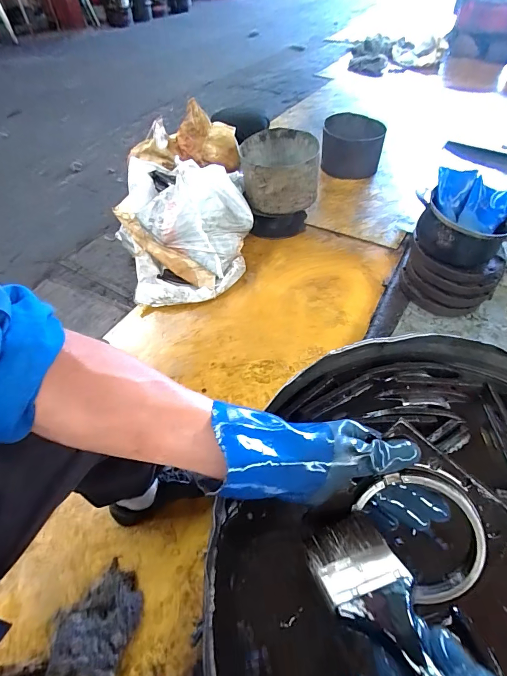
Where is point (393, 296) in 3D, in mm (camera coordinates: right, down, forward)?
(437, -134, 1118)

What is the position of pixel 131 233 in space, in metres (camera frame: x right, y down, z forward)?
(-0.391, -0.341, 1.173)

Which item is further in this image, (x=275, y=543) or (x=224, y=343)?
(x=224, y=343)

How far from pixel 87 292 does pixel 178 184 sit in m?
0.459

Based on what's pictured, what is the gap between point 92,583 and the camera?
0.711 meters

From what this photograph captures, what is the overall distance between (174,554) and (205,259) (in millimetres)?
811

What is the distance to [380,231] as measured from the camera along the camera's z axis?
135.7cm

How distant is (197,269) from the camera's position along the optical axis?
1.178 metres

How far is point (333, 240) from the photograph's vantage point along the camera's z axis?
4.439 ft

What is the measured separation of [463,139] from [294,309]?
1.465m

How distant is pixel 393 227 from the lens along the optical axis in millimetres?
1339

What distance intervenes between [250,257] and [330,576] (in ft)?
3.651

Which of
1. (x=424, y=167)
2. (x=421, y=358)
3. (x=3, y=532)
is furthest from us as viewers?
(x=424, y=167)

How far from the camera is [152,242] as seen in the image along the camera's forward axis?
1.151m

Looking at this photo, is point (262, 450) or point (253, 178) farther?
point (253, 178)

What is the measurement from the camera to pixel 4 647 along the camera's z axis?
2.173 ft

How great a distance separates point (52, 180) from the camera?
5.176ft

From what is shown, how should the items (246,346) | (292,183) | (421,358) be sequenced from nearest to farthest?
(421,358)
(246,346)
(292,183)

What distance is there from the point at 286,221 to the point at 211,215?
14.16 inches

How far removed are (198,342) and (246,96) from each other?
177.3 centimetres

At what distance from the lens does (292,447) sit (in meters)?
0.340

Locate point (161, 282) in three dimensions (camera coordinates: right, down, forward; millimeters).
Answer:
(-289, -178, 1157)

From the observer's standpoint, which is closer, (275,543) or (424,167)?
(275,543)
